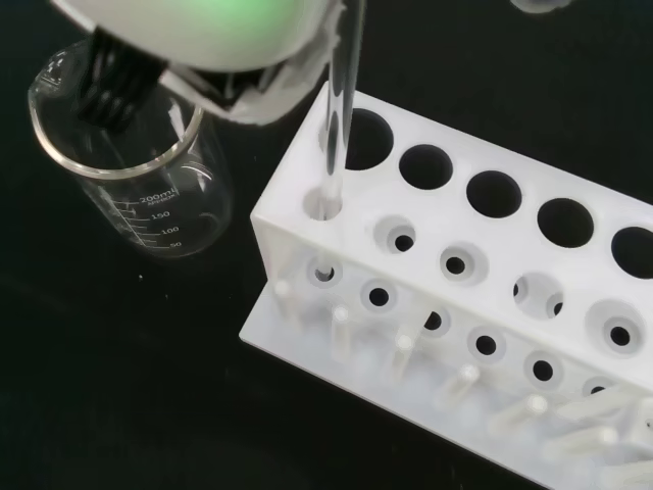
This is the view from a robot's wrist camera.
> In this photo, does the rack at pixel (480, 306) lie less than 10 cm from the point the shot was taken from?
No.
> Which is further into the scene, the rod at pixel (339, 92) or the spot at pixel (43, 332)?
The spot at pixel (43, 332).
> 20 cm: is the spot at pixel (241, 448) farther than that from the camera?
Yes.
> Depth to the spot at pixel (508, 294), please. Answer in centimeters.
22.6 cm.
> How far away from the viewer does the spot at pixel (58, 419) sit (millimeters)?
296 mm.
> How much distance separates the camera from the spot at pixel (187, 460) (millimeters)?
289 mm.
